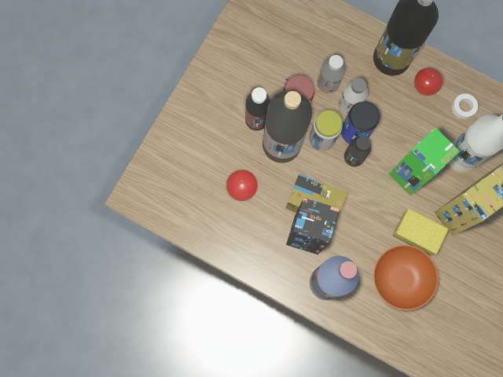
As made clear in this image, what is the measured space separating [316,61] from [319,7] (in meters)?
0.136

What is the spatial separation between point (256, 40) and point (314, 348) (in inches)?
37.32

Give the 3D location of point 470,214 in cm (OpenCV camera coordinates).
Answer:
(43.2, 5.0, 141.7)

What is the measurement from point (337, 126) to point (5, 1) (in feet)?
4.459

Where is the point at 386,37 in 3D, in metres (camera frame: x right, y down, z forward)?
(0.286, -0.322, 1.524)

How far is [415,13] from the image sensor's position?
1.395 metres

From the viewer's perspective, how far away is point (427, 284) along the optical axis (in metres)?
1.538

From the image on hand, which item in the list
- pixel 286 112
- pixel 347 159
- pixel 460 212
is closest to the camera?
pixel 286 112

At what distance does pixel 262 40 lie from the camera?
1666mm

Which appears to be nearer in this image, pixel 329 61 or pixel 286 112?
pixel 286 112

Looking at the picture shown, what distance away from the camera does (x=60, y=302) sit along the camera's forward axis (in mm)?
2126

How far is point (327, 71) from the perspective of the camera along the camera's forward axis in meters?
1.546

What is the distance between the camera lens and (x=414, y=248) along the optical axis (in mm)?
1531

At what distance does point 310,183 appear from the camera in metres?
1.524

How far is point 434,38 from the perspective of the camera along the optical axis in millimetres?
2326

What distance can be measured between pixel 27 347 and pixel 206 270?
1.861ft

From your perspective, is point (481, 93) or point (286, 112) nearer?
point (286, 112)
